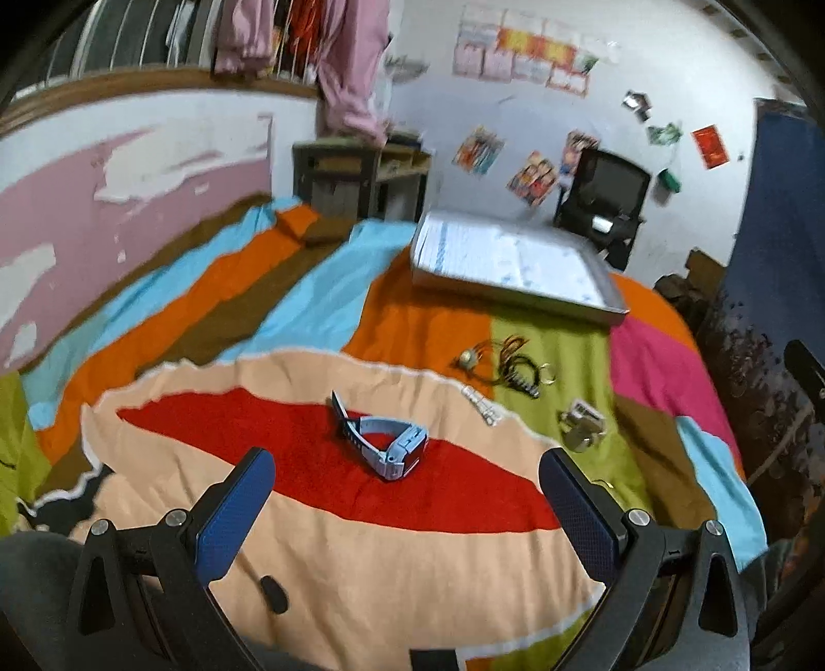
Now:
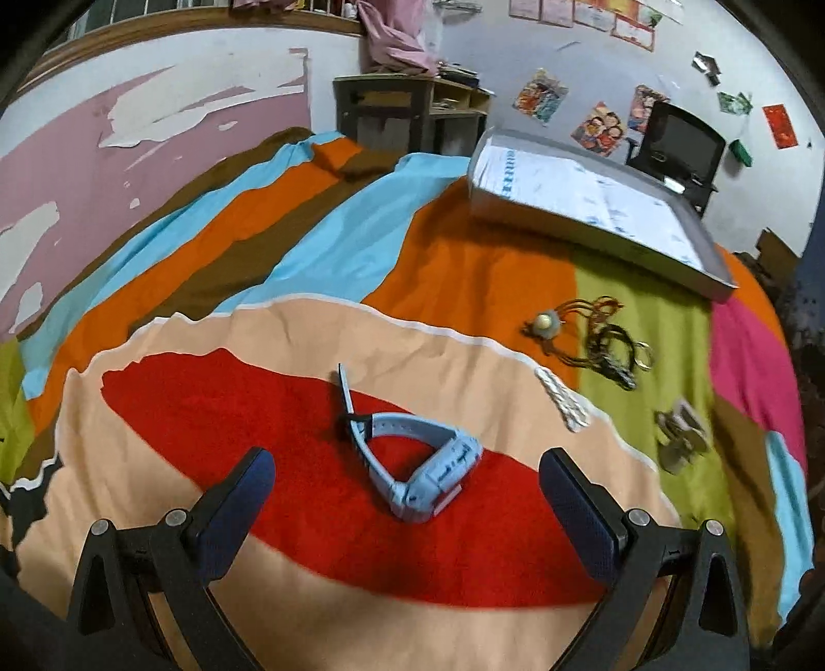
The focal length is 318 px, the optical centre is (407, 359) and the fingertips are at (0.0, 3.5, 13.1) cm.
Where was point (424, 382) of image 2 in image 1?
[388, 400]
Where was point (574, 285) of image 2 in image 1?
[490, 330]
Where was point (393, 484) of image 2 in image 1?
[379, 453]
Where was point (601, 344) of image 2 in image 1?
[509, 369]
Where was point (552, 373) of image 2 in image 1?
[474, 390]
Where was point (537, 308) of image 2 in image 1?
[461, 348]
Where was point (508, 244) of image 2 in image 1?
[441, 304]
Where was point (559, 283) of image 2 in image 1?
[478, 329]
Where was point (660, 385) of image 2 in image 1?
[563, 393]
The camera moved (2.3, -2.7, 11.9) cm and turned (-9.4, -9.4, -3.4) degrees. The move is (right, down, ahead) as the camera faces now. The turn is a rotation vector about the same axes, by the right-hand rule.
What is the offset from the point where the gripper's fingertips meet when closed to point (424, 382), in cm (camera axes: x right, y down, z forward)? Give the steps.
In image 1: (388, 400)
Lens distortion: small
Without the rotation = (388, 400) rotated by (9.4, 9.4, 3.4) degrees = (440, 348)
Shift in y = 348 − 382 = -34 px
Pixels from centre = 348 − 359 = -11 px
Depth = (focal length × move down − pixels from centre × move ahead) ÷ shift = (318 × (-2.7) − (-11) × 11.9) ÷ (-34) = (-858.6 − (-130.9)) ÷ (-34) = -727.7 ÷ (-34) = 21.4 cm
Right of the camera = (x − centre x) × depth ÷ focal length = (424 − 407) × 21.4 ÷ 318 = 1.1 cm
Down from the camera = (y − centre y) × depth ÷ focal length = (382 − 359) × 21.4 ÷ 318 = 1.5 cm
Offset = (right, down, depth) − fingertips = (1.1, 1.5, 21.4) − (0.0, 3.5, 13.1) = (1.1, -2.0, 8.3) cm
Between the fingers? no
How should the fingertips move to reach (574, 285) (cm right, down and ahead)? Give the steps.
In image 1: (490, 330)
Lens distortion: too large to triangulate
Estimated depth ≈ 27.3 cm
Right of the camera ≈ 16.3 cm
Down from the camera ≈ -7.2 cm
Offset = (right, down, depth) − fingertips = (16.3, -7.2, 27.3) − (0.0, 3.5, 13.1) = (16.3, -10.7, 14.2) cm
Between the fingers? no
